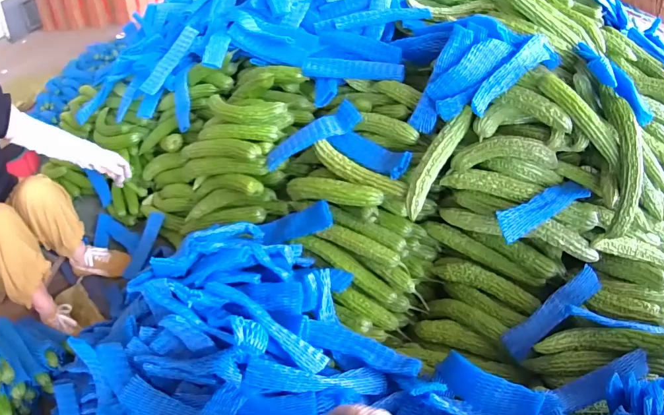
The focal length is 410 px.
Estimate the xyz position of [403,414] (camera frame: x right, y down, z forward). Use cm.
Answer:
(11.9, 33.2, 58.9)

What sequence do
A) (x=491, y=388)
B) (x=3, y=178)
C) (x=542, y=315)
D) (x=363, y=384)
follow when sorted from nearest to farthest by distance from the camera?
(x=491, y=388) < (x=363, y=384) < (x=542, y=315) < (x=3, y=178)

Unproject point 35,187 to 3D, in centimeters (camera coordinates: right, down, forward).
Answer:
(-72.5, -6.7, 80.4)

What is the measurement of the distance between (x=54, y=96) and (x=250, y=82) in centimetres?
175.6

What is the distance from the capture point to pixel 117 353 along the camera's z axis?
627 mm

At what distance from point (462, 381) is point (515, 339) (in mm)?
179

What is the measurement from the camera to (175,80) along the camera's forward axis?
1065 mm

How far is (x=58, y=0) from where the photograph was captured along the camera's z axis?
13.263 ft

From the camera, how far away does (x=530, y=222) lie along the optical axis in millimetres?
705

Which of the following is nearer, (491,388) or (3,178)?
(491,388)

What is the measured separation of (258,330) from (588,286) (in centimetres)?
63.8

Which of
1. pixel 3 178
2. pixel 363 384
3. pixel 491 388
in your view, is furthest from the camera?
pixel 3 178

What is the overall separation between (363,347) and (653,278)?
61.9cm

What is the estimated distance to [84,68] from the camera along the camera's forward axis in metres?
2.112

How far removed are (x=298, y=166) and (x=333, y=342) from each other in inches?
17.08

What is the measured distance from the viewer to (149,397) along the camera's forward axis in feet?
1.859

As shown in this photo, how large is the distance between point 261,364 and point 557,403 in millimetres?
485

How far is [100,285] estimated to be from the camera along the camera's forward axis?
3.388 ft

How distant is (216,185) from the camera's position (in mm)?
1016

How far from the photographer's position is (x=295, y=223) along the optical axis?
901 mm

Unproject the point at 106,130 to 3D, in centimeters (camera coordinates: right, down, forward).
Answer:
(-78.2, -28.4, 124.6)

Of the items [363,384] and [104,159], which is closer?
[363,384]

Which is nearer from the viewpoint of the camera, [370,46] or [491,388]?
[491,388]
